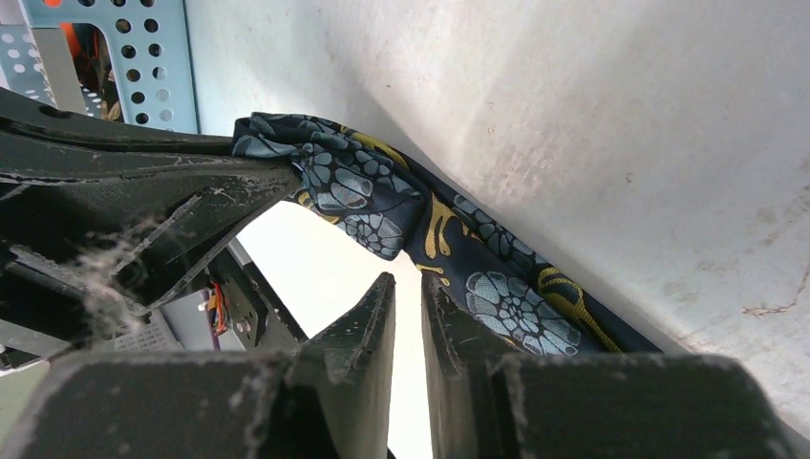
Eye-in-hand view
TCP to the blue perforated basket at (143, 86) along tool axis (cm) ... 16
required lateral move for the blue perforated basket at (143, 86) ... left
